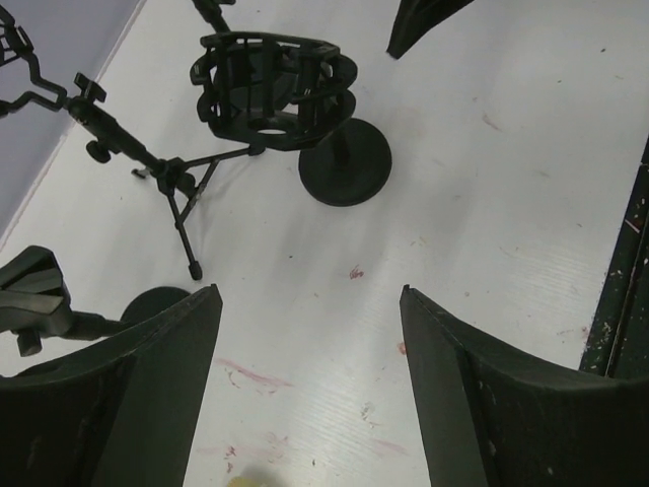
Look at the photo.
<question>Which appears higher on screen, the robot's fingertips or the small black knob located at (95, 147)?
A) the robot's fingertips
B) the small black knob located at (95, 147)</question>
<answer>B</answer>
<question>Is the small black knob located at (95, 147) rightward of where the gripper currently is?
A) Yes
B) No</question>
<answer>B</answer>
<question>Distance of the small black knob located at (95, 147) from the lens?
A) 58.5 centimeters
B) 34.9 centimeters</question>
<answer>B</answer>
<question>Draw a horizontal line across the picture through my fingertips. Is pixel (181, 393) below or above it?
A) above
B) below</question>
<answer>B</answer>
